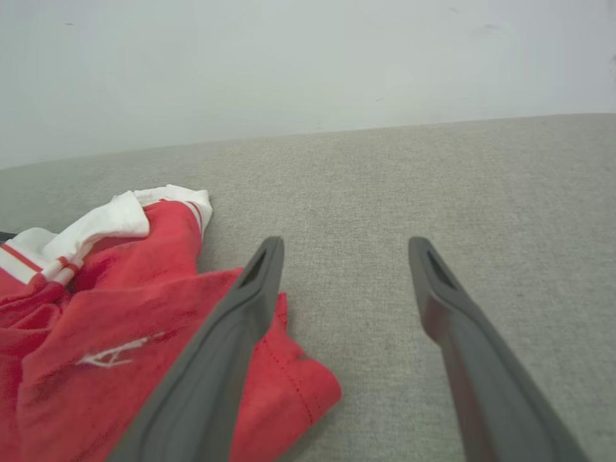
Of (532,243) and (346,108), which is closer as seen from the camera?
(532,243)

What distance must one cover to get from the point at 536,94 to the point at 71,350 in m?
0.604

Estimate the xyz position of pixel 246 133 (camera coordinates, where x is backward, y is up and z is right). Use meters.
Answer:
(-0.583, 0.179, -0.111)

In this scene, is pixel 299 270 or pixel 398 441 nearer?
pixel 398 441

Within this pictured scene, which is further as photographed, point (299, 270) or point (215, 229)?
point (215, 229)

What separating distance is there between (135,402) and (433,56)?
522 millimetres

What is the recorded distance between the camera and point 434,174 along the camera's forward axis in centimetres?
26.2

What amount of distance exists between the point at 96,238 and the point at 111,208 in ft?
0.103

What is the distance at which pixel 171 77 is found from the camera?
0.542m

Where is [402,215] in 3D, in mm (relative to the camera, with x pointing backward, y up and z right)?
(-229, 12, 71)

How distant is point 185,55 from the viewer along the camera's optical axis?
51.4 cm

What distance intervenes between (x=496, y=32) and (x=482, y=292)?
42.9 centimetres

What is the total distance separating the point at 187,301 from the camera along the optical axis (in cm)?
13.3

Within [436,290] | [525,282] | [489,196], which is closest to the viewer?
[436,290]

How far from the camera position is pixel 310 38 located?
1.515 ft

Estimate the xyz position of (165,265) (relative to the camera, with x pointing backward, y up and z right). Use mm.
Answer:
(-183, -19, -79)

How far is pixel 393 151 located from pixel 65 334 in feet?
0.935

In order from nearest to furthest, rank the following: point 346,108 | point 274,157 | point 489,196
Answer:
point 489,196
point 274,157
point 346,108

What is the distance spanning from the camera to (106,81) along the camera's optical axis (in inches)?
22.41

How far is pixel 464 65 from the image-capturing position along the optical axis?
1.446 feet

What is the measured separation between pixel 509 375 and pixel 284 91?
537 millimetres

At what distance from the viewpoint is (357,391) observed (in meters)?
0.148

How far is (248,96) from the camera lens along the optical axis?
1.767ft
